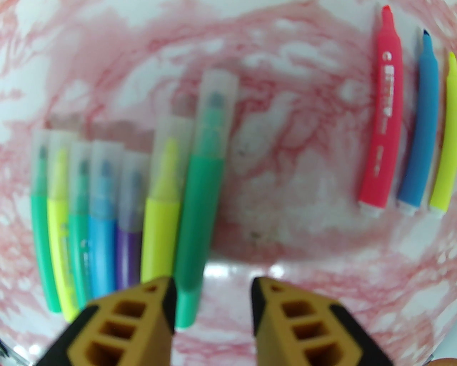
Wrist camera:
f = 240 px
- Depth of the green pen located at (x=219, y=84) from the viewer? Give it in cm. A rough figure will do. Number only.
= 10
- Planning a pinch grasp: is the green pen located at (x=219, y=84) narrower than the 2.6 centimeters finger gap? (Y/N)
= Y
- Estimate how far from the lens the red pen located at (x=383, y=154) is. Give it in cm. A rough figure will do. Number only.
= 9
